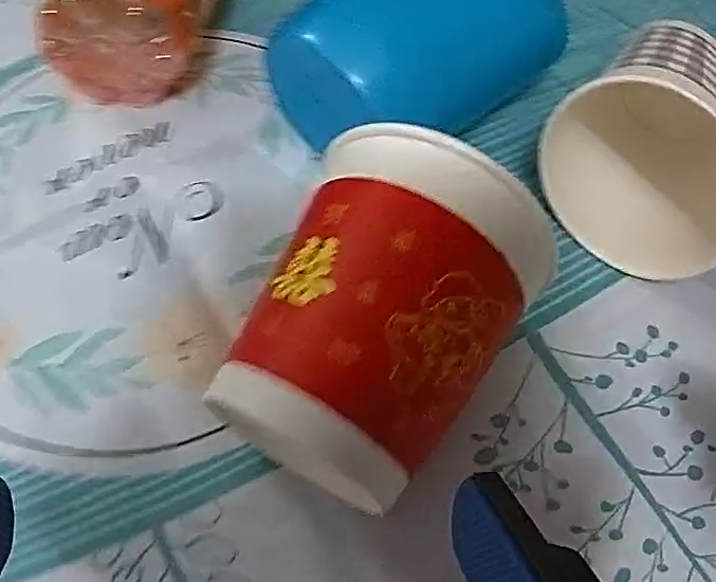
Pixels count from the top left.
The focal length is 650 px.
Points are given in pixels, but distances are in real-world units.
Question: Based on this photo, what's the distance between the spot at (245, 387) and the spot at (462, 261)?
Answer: 5.4 cm

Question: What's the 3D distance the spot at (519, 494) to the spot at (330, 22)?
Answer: 15.2 cm

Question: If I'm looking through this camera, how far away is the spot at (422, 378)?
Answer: 13.8 cm

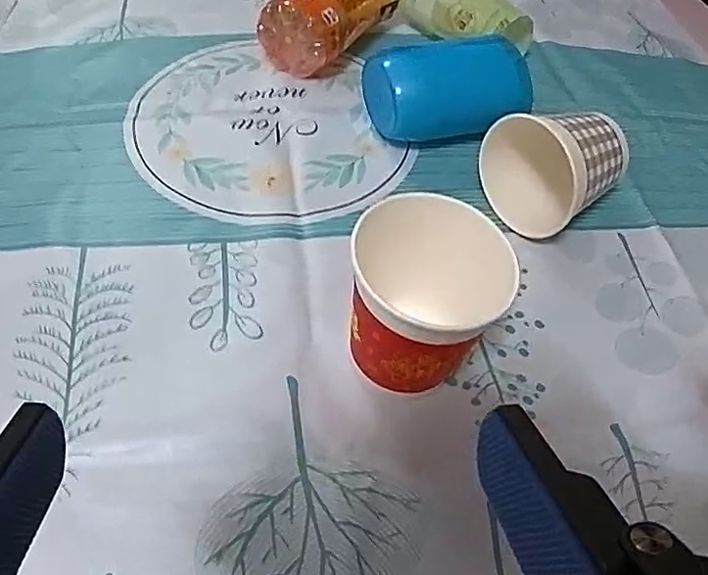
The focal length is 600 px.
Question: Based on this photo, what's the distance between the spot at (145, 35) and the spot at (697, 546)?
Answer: 52.8 cm

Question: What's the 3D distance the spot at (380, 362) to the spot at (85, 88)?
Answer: 31.0 cm

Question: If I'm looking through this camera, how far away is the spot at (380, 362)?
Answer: 26.3 cm

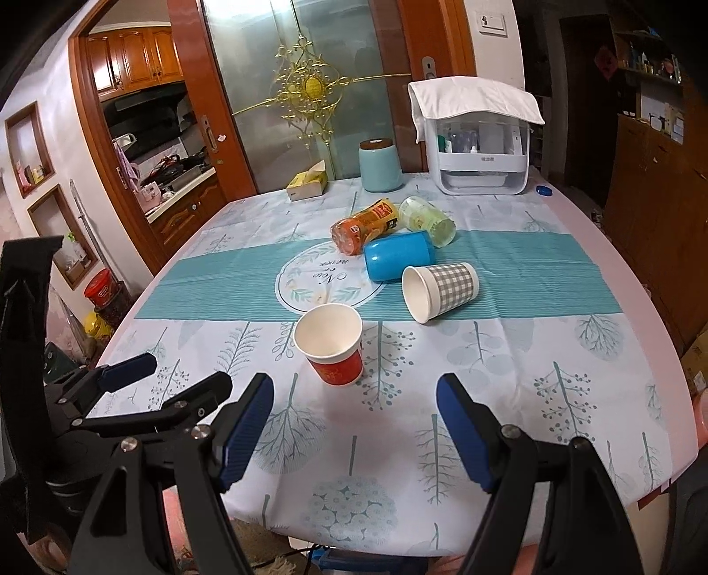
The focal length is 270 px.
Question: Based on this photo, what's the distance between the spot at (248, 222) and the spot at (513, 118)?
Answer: 73.7 cm

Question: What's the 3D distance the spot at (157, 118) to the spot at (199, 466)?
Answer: 261.1 cm

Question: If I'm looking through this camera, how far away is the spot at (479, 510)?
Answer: 17.4 cm

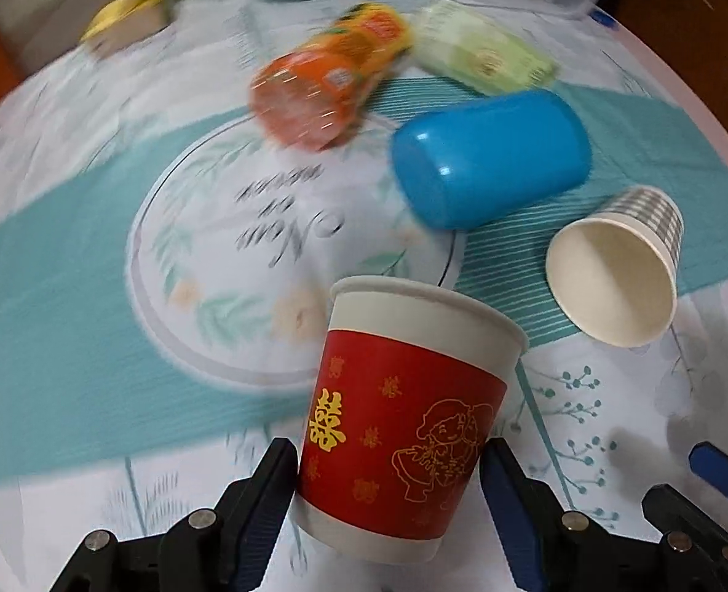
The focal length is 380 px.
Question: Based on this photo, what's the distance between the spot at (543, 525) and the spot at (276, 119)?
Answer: 23.4 cm

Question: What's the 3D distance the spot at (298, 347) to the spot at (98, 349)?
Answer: 12.0 cm

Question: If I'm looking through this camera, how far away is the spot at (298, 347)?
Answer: 17.8 cm

